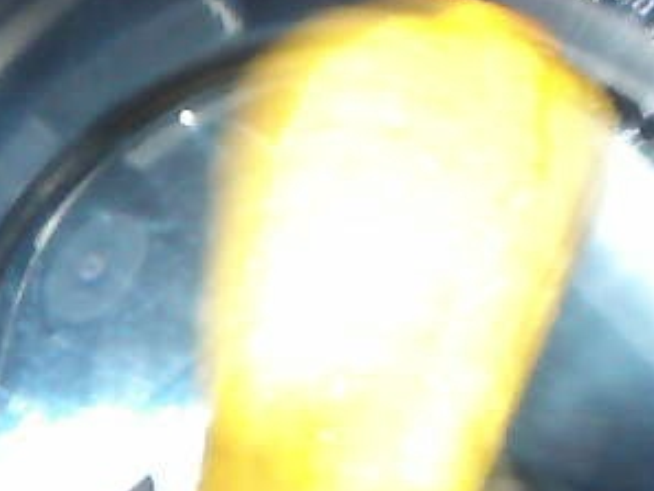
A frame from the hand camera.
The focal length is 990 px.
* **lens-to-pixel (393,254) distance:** 10.6 centimetres
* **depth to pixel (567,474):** 17.0 centimetres
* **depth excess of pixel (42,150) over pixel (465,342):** 5.5 centimetres
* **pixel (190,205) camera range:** 16.0 centimetres
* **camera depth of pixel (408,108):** 10.9 centimetres
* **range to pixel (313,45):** 11.5 centimetres
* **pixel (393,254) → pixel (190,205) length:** 6.2 centimetres
